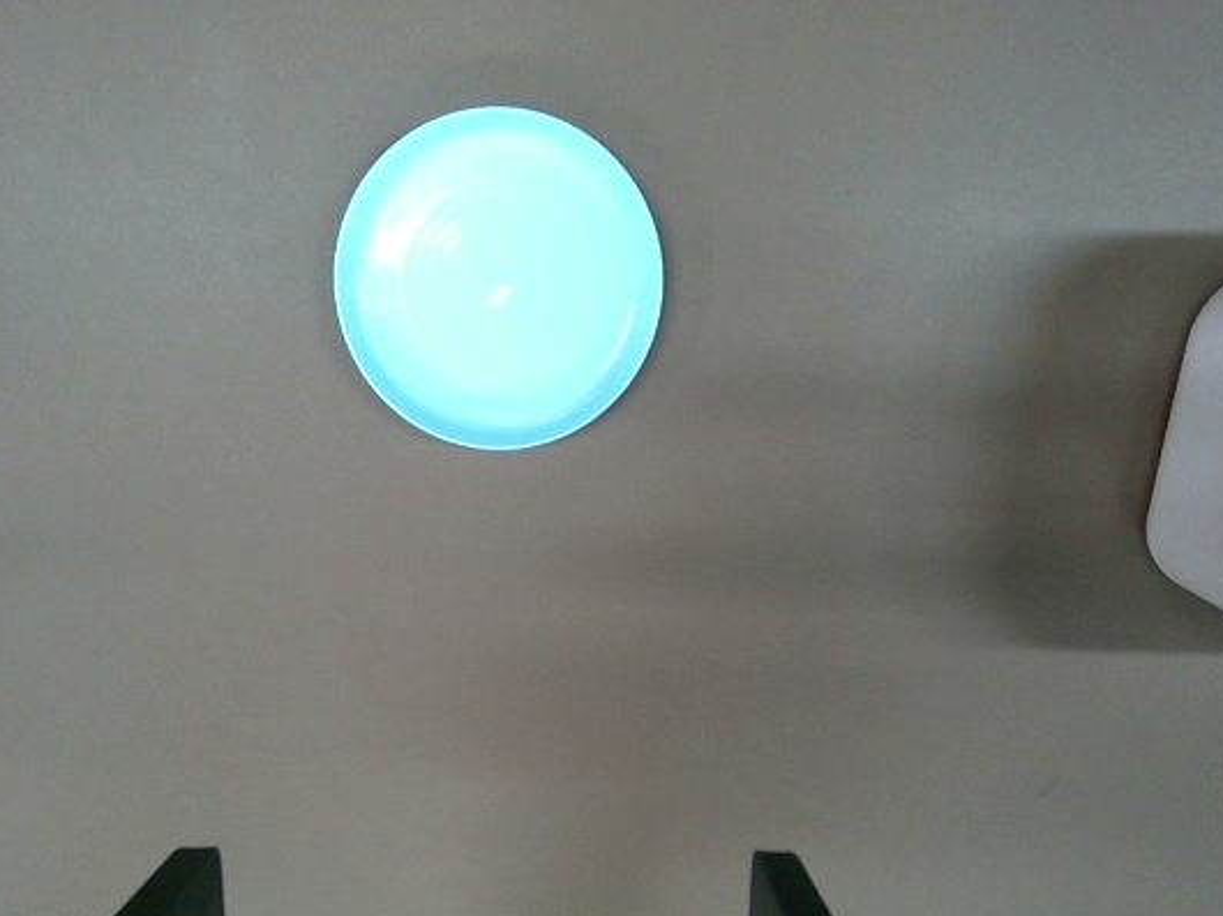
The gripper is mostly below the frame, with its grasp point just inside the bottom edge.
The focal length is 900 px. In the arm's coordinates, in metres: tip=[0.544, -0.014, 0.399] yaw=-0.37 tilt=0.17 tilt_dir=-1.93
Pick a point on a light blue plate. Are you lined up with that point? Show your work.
Light blue plate: pixel (497, 252)
Where the gripper would land: (524, 498)
Error right in the picture ≈ -0.012 m
Error up in the picture ≈ 0.143 m
Picture right, in the arm's axes = (cos(yaw), sin(yaw)) = (cos(-0.37), sin(-0.37)) = (0.932, -0.362)
Picture up, in the arm's axes = (-sin(yaw), cos(yaw)) = (0.362, 0.932)
Move = error right × picture right + error up × picture up = -0.012 × (0.932, -0.362) + 0.143 × (0.362, 0.932) = (0.041, 0.138) m
Target = tip + move = (0.544, -0.014) + (0.041, 0.138) = (0.585, 0.124) m
Length of the move = √(0.041² + 0.138²) = 0.144 m
Lined up (within 0.02 m)? 0.144 ≥ 0.02, so no
